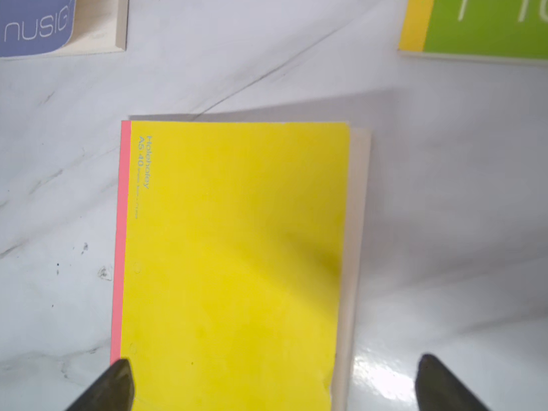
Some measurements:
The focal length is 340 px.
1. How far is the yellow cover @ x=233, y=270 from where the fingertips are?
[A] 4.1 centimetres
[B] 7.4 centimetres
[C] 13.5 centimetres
[B] 7.4 centimetres
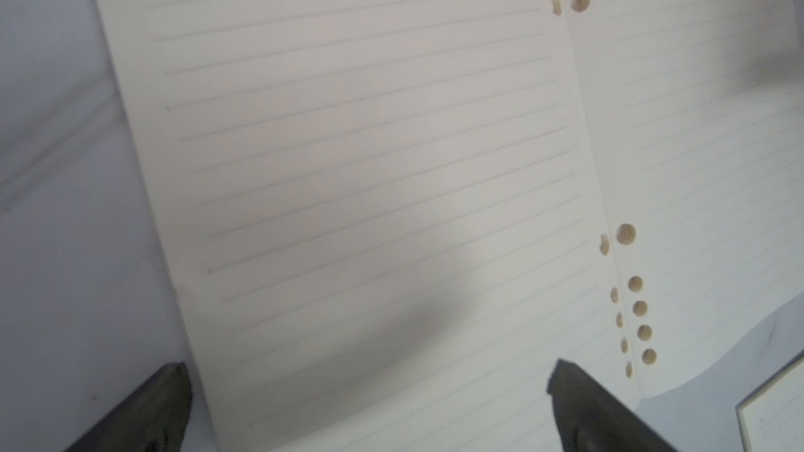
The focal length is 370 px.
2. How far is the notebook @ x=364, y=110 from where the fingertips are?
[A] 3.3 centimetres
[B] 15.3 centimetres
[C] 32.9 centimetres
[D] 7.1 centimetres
[D] 7.1 centimetres
